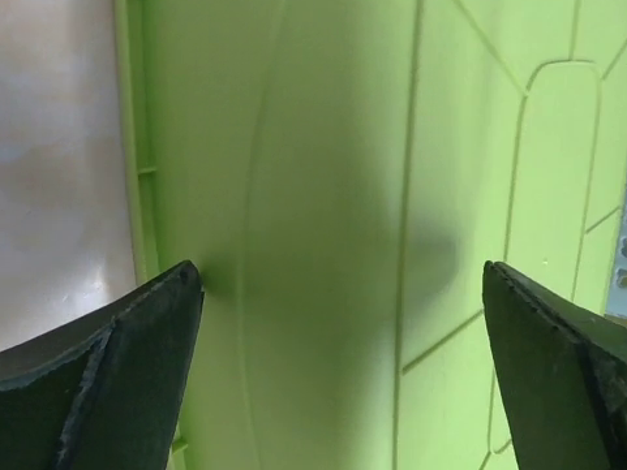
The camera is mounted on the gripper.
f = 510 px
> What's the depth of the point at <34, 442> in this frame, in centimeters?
7.3 cm
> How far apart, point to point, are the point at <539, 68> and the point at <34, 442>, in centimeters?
16.9 cm
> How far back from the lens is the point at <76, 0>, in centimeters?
13.3 cm
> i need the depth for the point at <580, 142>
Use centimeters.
21.1 cm
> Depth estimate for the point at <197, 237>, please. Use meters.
0.148 m
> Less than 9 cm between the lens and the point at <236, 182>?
No
